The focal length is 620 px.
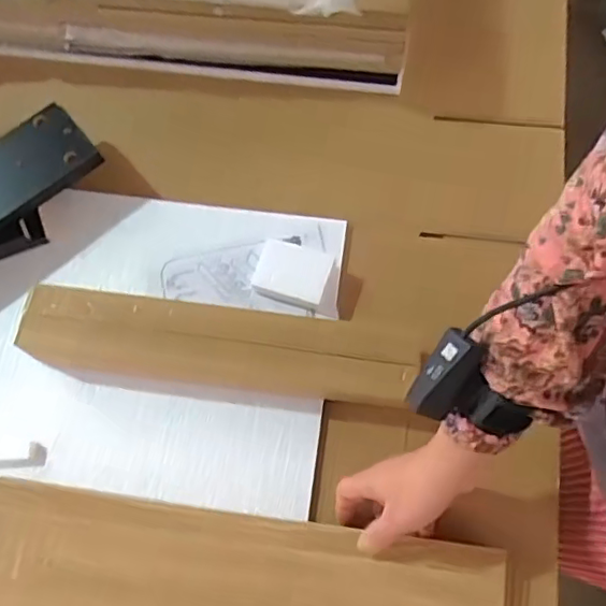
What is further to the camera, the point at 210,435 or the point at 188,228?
the point at 188,228

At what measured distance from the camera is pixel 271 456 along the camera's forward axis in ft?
2.168

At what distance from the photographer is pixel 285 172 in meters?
0.783

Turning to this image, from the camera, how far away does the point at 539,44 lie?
1.152 m

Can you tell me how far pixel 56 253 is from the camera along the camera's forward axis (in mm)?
746

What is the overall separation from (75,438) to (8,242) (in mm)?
245

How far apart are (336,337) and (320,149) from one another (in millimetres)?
256

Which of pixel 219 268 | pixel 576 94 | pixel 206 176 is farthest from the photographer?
pixel 576 94

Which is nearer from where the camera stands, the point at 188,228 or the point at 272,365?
the point at 272,365

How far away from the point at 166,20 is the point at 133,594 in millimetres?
637

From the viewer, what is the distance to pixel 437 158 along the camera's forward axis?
77.3 centimetres

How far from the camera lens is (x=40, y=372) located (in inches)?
27.05

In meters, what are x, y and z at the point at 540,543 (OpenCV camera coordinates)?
(0.238, 0.240, 0.619)

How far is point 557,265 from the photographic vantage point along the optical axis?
1.409ft

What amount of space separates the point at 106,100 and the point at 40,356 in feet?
1.131

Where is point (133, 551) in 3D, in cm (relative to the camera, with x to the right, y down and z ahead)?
(-16.7, 24.5, 60.8)

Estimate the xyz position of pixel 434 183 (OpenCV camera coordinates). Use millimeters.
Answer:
(164, -149, 779)

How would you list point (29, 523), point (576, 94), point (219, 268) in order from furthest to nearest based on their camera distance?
point (576, 94)
point (219, 268)
point (29, 523)

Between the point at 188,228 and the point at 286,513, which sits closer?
the point at 286,513

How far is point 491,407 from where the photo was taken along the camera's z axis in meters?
0.483

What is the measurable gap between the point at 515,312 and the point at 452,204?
0.352 meters

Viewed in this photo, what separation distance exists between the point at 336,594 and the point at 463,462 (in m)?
0.193

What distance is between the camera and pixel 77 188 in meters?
0.757
